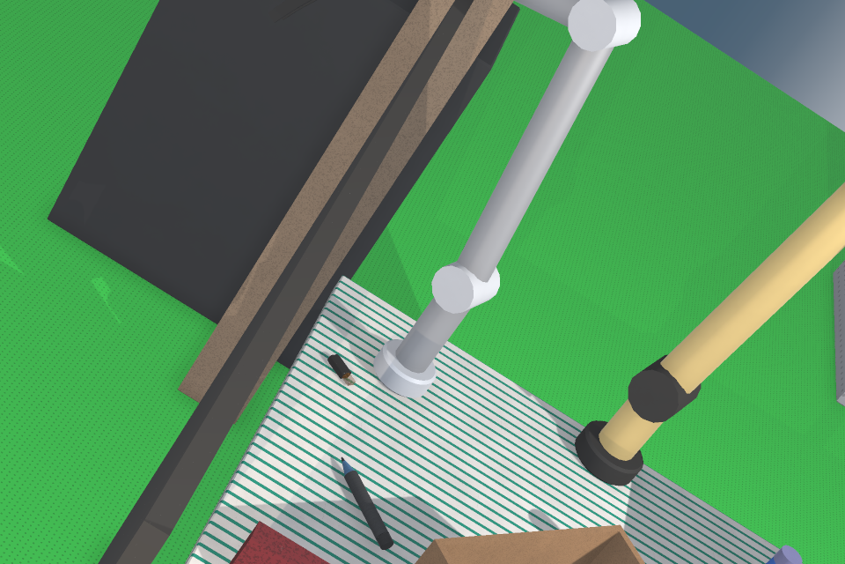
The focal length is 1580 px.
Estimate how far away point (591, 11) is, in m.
1.877
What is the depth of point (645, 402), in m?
2.195
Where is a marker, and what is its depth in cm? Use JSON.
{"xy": [367, 507], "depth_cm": 193.2}
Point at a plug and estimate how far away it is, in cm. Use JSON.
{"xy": [341, 369], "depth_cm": 211.7}
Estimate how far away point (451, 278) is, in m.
2.067
